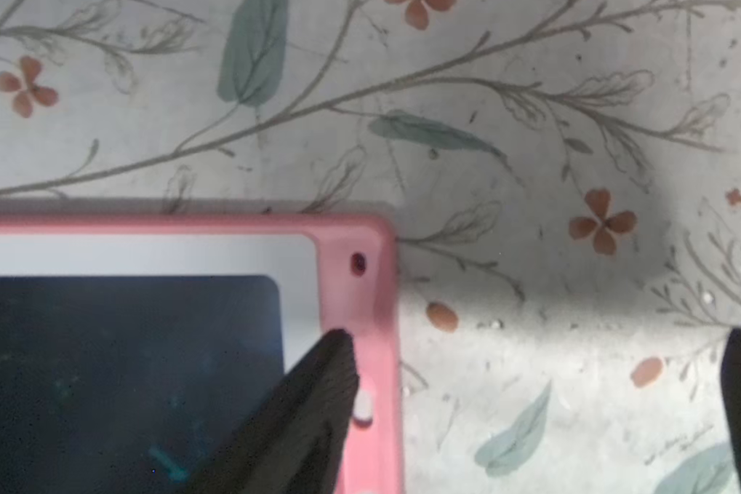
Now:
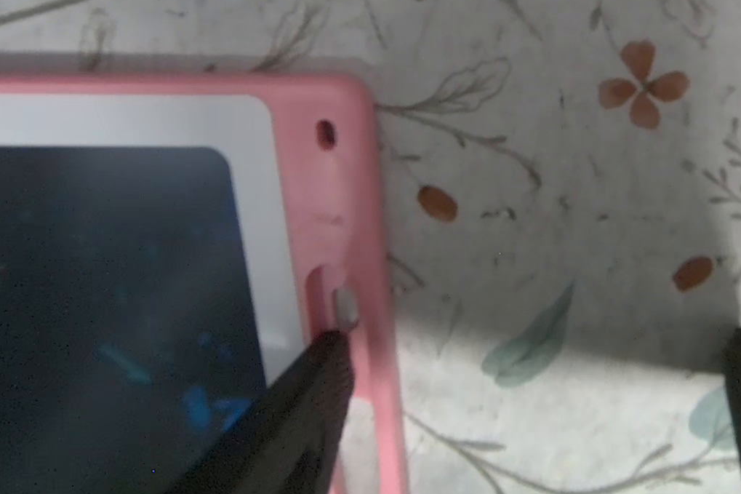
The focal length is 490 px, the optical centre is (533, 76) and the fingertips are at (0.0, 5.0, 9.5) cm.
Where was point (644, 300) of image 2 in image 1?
[608, 395]
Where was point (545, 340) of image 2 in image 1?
[527, 433]
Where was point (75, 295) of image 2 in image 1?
[136, 401]
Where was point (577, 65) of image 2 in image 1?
[552, 206]
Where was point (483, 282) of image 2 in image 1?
[477, 383]
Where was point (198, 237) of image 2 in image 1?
[247, 349]
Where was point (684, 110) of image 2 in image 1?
[634, 240]
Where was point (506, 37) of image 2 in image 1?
[498, 186]
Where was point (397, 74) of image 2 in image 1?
[414, 214]
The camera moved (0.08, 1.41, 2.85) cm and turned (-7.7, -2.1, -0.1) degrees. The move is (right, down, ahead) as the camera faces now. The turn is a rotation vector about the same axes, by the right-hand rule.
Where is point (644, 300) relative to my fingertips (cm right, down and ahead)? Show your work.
Match in image 1: (608, 395)
Lens distortion: small
Corrected for the turn = (608, 395) rotated by (7.7, 2.1, 0.1) degrees = (620, 310)
Shift in x = 620 - 644 = -24 px
Pixels from centre = 620 - 533 = 87 px
Depth = (focal length * move right - pixels from centre * move ahead) / shift = (490 * 0.08 - 87 * 2.85) / (-24) = (39.2 - 247.95) / (-24) = -208.75 / (-24) = 8.7 cm
Right of the camera: about 2.0 cm
Down from the camera: about 3.7 cm
From the fingertips = (right, down, depth) - fingertips = (2.0, 3.7, 8.7) - (0.0, 5.0, 9.5) = (2.0, -1.3, -0.8) cm
Would the fingertips close on that exact spot? maybe
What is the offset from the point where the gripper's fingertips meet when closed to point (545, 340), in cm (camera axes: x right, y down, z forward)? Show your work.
Match in image 1: (527, 433)
Lens distortion: small
Corrected for the turn = (527, 433) rotated by (7.7, 2.1, 0.1) degrees = (544, 341)
Shift in x = 544 - 545 = -1 px, too small to triangulate
Estimated depth: about 9.4 cm
Right of the camera: about 0.2 cm
Down from the camera: about 4.7 cm
From the fingertips = (right, down, depth) - fingertips = (0.2, 4.7, 9.4) - (0.0, 5.0, 9.5) = (0.2, -0.3, -0.1) cm
Would the fingertips close on that exact spot? yes
